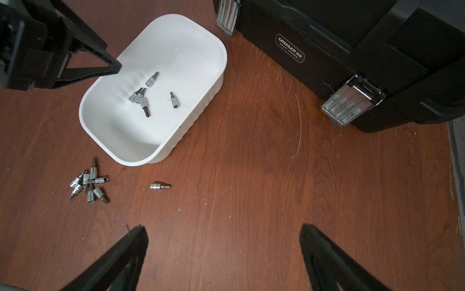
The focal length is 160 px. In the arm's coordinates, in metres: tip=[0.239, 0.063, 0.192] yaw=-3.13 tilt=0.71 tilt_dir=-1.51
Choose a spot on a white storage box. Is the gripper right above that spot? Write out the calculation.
White storage box: at (186, 120)
Spot straight below the gripper: (231, 205)
Error right in the image ~ -0.070 m
Error up in the image ~ 0.120 m
Image right, in the arm's axes = (cos(yaw), sin(yaw)) = (cos(-3.13), sin(-3.13)) = (-1.000, -0.012)
Image up, in the arm's axes = (-sin(yaw), cos(yaw)) = (0.012, -1.000)
Move = error right * image right + error up * image up = -0.070 * (-1.000, -0.012) + 0.120 * (0.012, -1.000) = (0.071, -0.119) m
Goal = tip + move = (0.239, 0.063) + (0.071, -0.119) = (0.310, -0.056) m
Distance to move = sqrt(0.071**2 + (-0.119)**2) = 0.139 m
Lined up (within 0.02 m)? 0.139 >= 0.02, so no
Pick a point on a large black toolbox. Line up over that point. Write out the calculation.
Large black toolbox: at (352, 50)
Spot straight below the gripper: (231, 205)
Error right in the image ~ 0.146 m
Error up in the image ~ 0.175 m
Image right, in the arm's axes = (cos(yaw), sin(yaw)) = (cos(-3.13), sin(-3.13)) = (-1.000, -0.012)
Image up, in the arm's axes = (-sin(yaw), cos(yaw)) = (0.012, -1.000)
Move = error right * image right + error up * image up = 0.146 * (-1.000, -0.012) + 0.175 * (0.012, -1.000) = (-0.144, -0.177) m
Goal = tip + move = (0.239, 0.063) + (-0.144, -0.177) = (0.095, -0.114) m
Distance to move = sqrt((-0.144)**2 + (-0.177)**2) = 0.228 m
Lined up before moving (within 0.02 m)? 0.228 >= 0.02, so no
